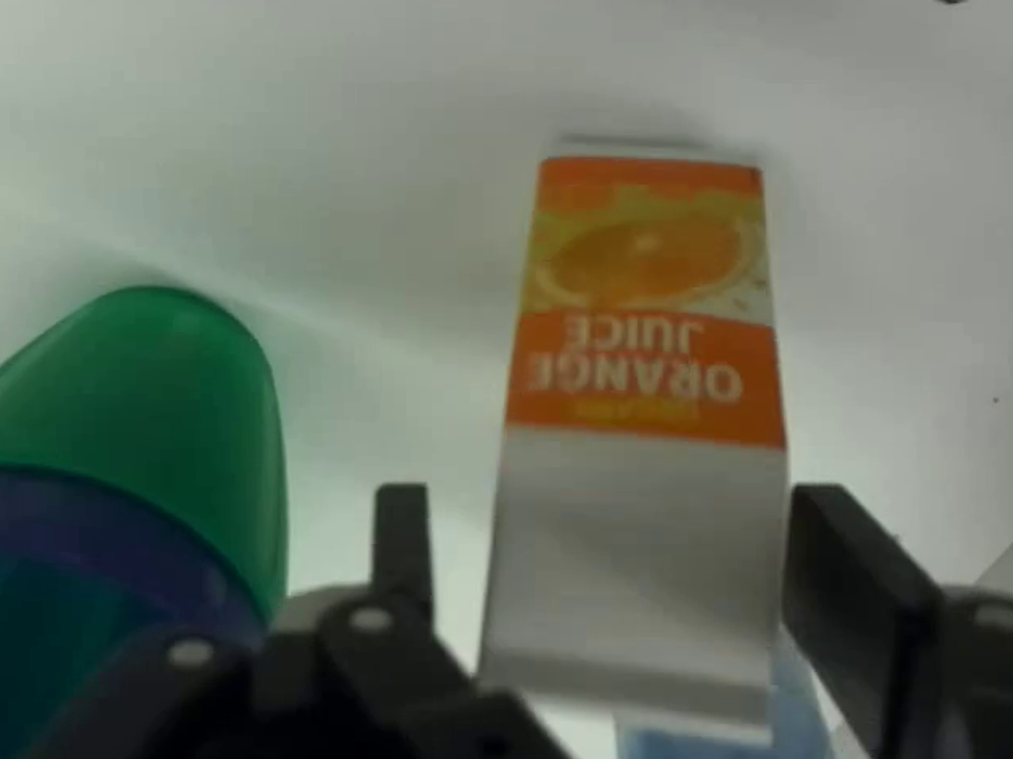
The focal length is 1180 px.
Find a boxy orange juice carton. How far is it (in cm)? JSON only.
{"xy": [641, 496], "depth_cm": 15.7}
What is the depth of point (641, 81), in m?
0.212
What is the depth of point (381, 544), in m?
0.142
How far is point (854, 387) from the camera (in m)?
0.241
